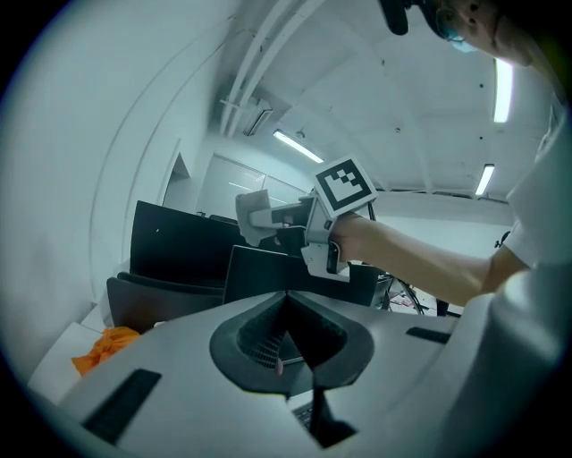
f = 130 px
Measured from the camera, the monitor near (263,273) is 26 centimeters away.
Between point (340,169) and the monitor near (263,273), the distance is 22 centimeters.
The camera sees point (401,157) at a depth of 249 centimeters.
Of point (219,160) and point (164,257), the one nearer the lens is point (164,257).
